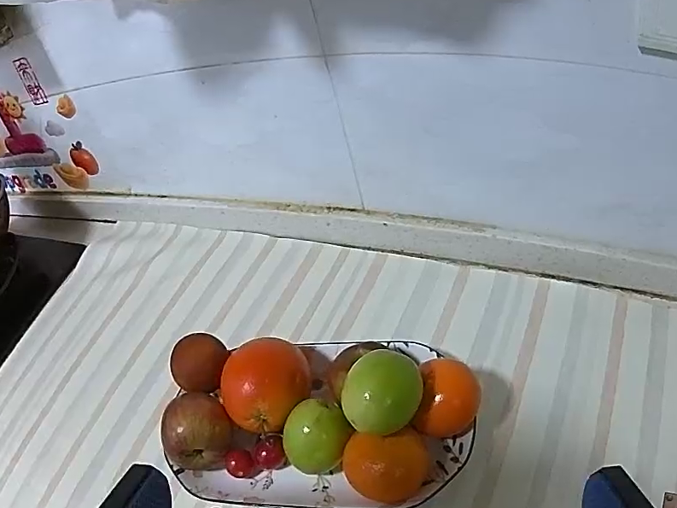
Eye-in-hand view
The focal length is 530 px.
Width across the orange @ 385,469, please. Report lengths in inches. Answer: 2.5 in wide.
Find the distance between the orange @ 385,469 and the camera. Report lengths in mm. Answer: 363 mm from the camera.
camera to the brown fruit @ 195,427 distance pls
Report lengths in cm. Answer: It's about 40.0 cm away.
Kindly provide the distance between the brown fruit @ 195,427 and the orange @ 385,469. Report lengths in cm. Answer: Best guess: 15.6 cm.
